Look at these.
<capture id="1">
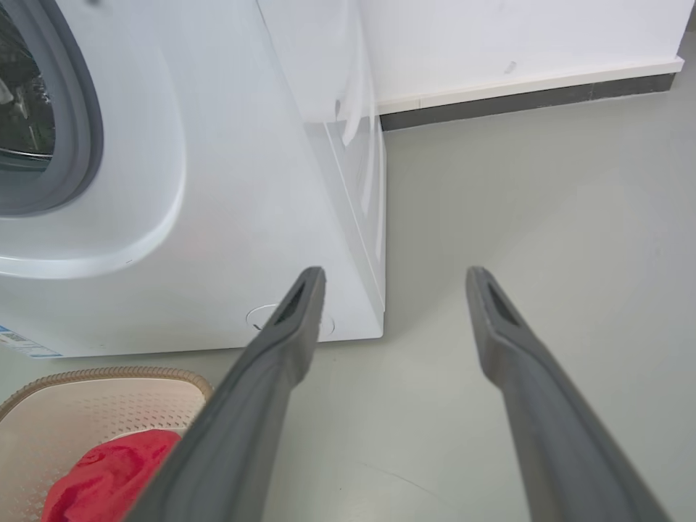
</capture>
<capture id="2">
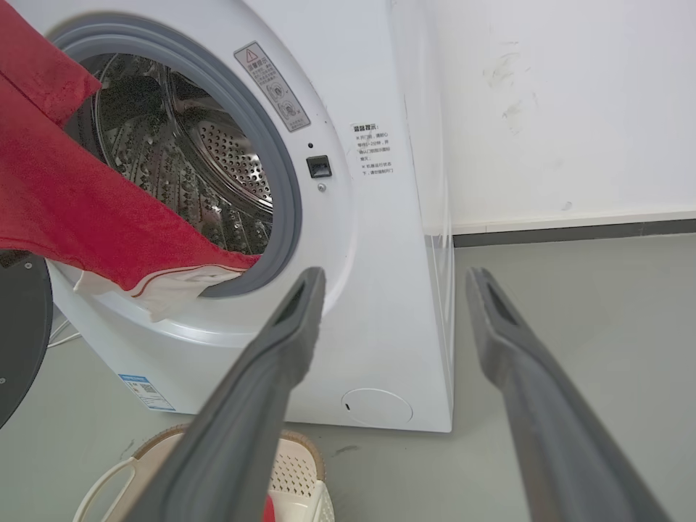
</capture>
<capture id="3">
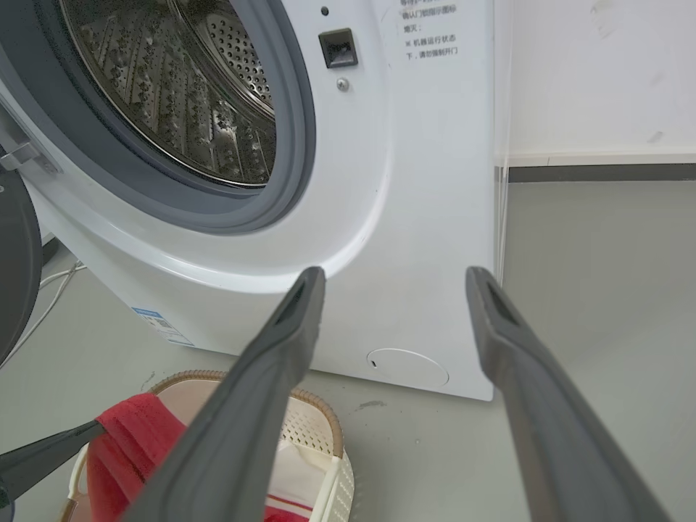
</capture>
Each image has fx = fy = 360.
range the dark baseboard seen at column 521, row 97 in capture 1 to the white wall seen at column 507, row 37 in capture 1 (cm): 14
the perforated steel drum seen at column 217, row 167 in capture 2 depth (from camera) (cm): 88
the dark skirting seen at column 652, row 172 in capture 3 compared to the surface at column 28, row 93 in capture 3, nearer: surface at column 28, row 93 in capture 3
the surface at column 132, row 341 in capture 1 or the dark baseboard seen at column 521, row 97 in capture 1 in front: surface at column 132, row 341 in capture 1
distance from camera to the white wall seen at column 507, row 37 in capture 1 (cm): 70
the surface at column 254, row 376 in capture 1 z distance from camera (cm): 8
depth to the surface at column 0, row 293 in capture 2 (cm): 49
